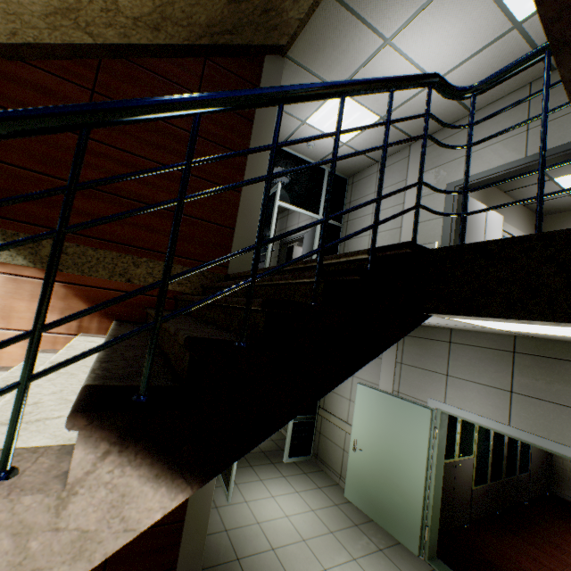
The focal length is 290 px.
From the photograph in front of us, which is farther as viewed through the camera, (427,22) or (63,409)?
(427,22)

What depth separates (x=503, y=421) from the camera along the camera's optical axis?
3.55 metres

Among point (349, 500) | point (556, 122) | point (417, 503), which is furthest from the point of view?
point (349, 500)

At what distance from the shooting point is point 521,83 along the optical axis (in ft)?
13.1

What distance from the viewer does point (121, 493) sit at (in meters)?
0.71

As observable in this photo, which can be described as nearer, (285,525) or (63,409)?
(63,409)

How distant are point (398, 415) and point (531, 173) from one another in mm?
4367

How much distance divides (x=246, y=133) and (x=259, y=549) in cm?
554

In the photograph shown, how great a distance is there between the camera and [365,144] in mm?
5844

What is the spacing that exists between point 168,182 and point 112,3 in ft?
4.97

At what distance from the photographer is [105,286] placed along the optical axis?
9.81 feet

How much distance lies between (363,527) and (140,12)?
7124 millimetres

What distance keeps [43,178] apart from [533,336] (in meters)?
5.43

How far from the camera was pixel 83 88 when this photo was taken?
294 cm

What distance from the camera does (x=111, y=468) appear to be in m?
0.70

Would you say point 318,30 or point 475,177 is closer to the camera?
point 318,30

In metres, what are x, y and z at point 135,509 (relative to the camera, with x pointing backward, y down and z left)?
(-0.72, 0.57, 0.38)

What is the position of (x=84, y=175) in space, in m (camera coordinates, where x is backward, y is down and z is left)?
(-2.92, -1.13, 2.06)

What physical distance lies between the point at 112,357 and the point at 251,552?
13.2ft

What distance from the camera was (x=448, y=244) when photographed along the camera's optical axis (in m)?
4.58

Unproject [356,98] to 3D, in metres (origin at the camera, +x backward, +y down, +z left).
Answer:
(-4.70, -3.07, -1.17)

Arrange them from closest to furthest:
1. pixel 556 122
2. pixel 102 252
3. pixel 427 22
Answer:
pixel 102 252, pixel 427 22, pixel 556 122

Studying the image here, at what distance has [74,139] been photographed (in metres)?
2.89
